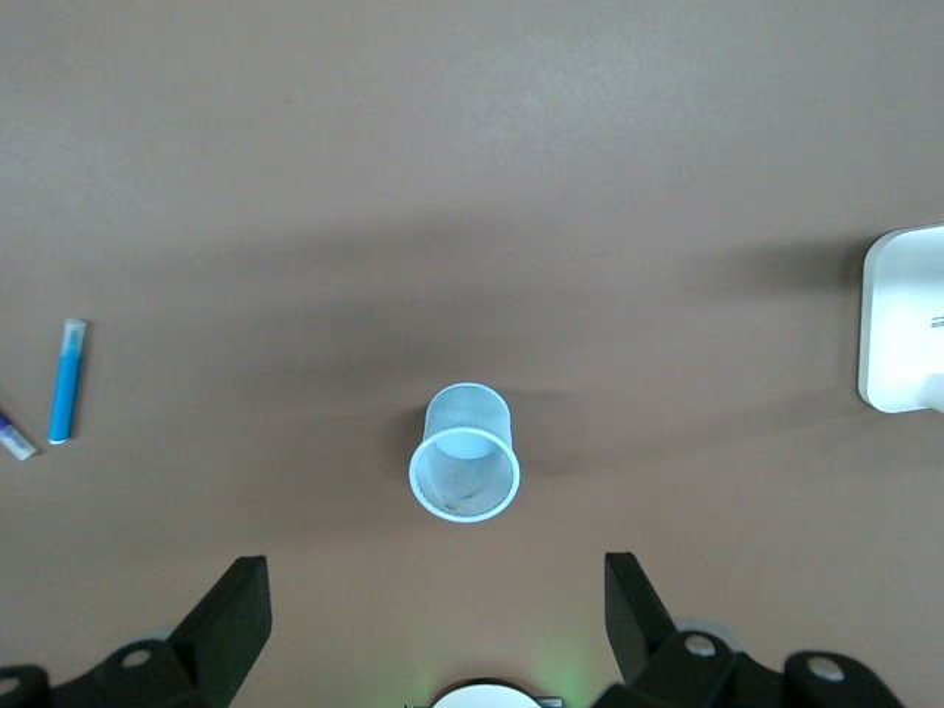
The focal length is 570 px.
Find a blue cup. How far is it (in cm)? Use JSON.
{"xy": [463, 465], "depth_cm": 54.9}
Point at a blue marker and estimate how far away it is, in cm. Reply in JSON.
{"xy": [70, 362], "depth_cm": 53.2}
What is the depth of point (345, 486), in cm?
58.2
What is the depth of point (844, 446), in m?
0.55
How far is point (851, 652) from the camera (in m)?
0.64
